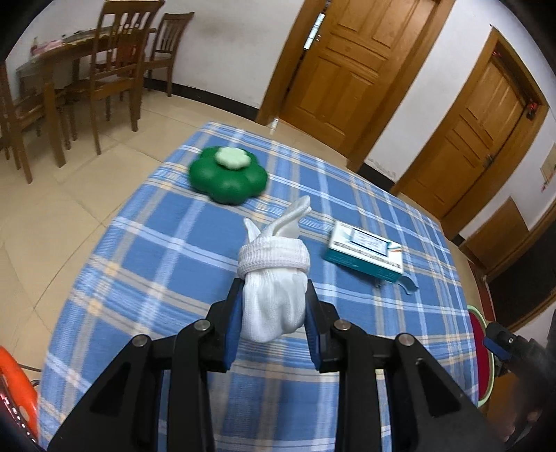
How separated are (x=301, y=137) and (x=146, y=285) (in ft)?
6.21

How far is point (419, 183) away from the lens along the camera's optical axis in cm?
174.7

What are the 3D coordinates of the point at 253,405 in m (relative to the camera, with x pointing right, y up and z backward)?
(-0.016, -0.128, -0.116)

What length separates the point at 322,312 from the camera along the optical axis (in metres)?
0.08

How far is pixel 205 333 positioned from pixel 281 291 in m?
0.04

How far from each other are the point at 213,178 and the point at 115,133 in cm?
149.7

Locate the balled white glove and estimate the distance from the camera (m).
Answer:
(273, 296), 0.098 m

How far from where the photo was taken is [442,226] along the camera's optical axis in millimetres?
1856

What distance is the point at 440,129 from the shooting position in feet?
3.87

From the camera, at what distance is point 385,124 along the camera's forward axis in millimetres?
1354

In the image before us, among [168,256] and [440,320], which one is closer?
[168,256]

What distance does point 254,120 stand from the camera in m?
1.71

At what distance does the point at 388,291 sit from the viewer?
22.8cm

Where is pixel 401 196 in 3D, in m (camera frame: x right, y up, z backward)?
(1.221, 0.324, -1.804)

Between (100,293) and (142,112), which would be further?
(142,112)

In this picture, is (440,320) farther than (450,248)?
No

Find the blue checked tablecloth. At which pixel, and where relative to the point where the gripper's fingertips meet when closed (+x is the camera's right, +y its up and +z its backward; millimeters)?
(139, 261), offset (-117, 8, -25)

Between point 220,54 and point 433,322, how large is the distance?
82.36 inches

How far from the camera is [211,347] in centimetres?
6.5
